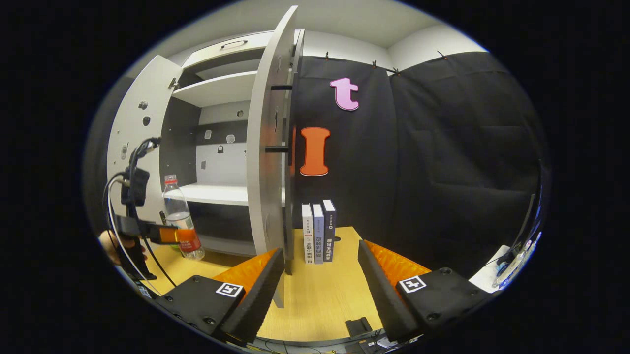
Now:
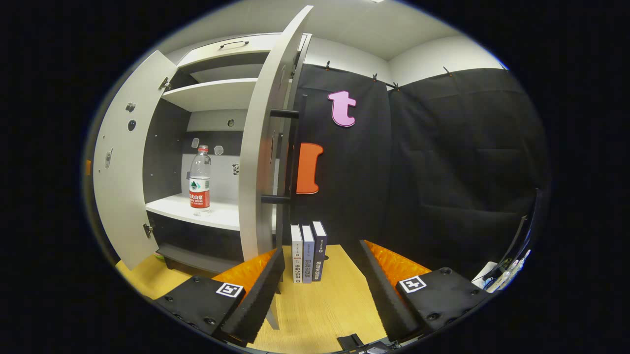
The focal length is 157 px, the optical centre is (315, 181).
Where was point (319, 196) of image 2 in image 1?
[329, 176]
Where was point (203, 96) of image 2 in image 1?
[210, 91]
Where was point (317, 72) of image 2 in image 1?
[317, 62]
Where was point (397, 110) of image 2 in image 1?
[400, 93]
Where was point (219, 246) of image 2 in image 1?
[233, 226]
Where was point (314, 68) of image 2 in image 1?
[314, 58]
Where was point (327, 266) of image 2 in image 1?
[337, 247]
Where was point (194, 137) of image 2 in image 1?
[206, 129]
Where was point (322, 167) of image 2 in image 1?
[330, 149]
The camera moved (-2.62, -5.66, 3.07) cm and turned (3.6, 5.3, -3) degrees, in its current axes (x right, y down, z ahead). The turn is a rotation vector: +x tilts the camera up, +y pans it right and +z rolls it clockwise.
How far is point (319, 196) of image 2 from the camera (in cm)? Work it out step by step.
Same point in image 1: (329, 176)
Lens distortion: small
Corrected for the turn = (329, 176) rotated by (-3.6, -5.3, 3) degrees = (314, 186)
Parallax in y = 186 − 196 = -10 px
Pixels from centre = 186 − 181 = 5 px
Depth = (focal length × move down − pixels from centre × move ahead) / parallax = (157 × (-5.66) − 5 × 3.07) / (-10) = (-888.62 − 15.35) / (-10) = -903.97 / (-10) = 90.4 cm
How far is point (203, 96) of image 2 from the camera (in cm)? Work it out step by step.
Same point in image 1: (210, 91)
Lens distortion: too large to triangulate
Estimated depth ≈ 39.4 cm
